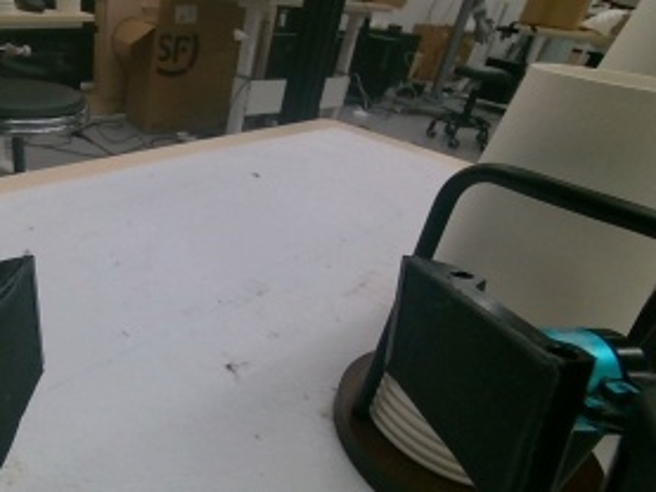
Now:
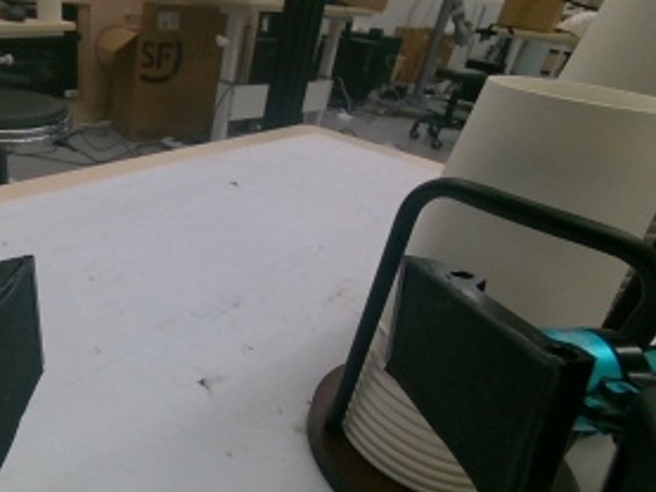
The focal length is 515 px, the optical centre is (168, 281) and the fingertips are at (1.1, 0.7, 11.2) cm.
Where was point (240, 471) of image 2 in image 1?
[268, 453]
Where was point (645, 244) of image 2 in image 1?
out of view
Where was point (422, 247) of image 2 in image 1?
[458, 234]
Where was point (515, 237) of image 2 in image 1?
[554, 223]
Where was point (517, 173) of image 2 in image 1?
[559, 159]
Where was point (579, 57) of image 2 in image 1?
[617, 50]
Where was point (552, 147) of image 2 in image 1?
[598, 133]
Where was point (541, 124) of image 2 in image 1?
[588, 110]
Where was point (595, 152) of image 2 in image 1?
[642, 138]
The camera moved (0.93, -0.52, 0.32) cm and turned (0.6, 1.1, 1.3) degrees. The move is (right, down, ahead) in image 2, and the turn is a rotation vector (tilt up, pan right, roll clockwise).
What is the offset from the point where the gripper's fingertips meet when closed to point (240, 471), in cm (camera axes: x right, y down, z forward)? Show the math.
Match in image 1: (268, 453)
Lens distortion: small
Corrected for the turn = (268, 453) rotated by (-0.6, -1.1, -1.3) degrees = (262, 456)
Parallax in x = 262 - 240 = 22 px
Pixels from centre = 262 - 168 = 94 px
Depth = (focal length * move right - pixels from centre * move ahead) / parallax = (515 * 0.93 - 94 * 0.32) / 22 = (478.95 - 30.08) / 22 = 448.87 / 22 = 20.4 cm
Right of the camera = (x - centre x) * depth / focal length = (240 - 168) * 20.4 / 515 = 2.9 cm
Down from the camera = (y - centre y) * depth / focal length = (471 - 281) * 20.4 / 515 = 7.5 cm
From the fingertips = (right, down, depth) - fingertips = (2.9, 7.5, 20.4) - (1.1, 0.7, 11.2) = (1.8, 6.8, 9.2) cm
Would the fingertips close on that exact spot? no
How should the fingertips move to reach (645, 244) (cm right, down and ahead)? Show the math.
Match in image 1: out of view, so can't triangulate
Estimated depth ≈ 11.9 cm
Right of the camera ≈ 11.2 cm
Down from the camera ≈ -0.9 cm
From the fingertips = (right, down, depth) - fingertips = (11.2, -0.9, 11.9) - (1.1, 0.7, 11.2) = (10.1, -1.6, 0.7) cm
Would the fingertips close on that exact spot? no
